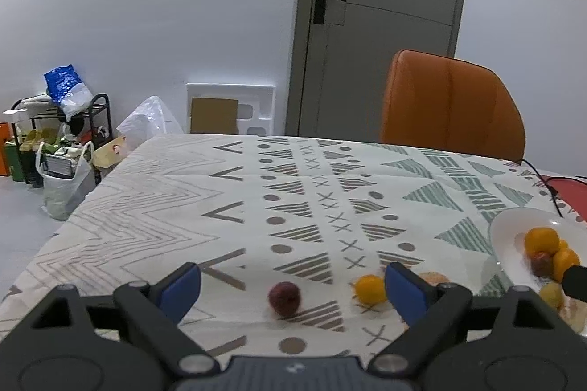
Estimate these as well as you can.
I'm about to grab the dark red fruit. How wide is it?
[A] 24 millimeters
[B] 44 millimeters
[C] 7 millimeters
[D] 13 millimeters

[A]

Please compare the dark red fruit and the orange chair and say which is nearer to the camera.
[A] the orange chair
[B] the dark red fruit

[B]

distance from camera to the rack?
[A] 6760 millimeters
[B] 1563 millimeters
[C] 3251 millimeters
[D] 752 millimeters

[B]

